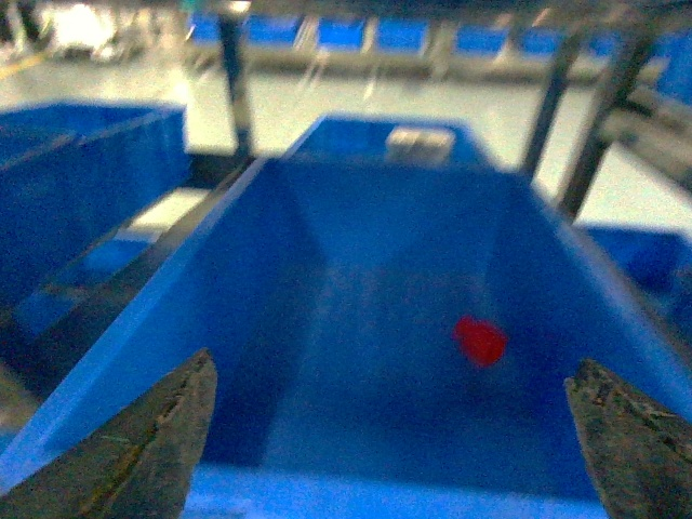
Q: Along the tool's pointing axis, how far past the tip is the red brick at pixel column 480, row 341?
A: 30.9 centimeters
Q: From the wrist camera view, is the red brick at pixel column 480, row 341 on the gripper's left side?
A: no
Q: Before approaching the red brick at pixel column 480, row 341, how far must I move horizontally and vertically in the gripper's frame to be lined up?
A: right: 13.1 centimeters and down: 24.9 centimeters
